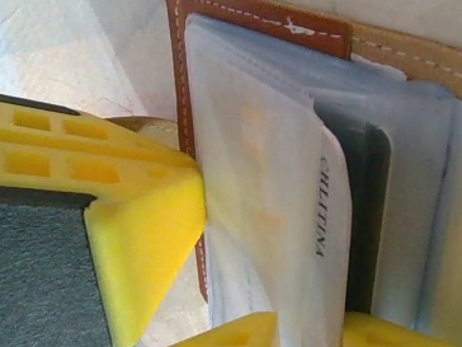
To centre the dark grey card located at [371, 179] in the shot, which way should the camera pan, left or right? Right.
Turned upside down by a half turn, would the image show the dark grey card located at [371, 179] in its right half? No.
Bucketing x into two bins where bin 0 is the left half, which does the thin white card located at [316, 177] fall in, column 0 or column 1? Column 1.
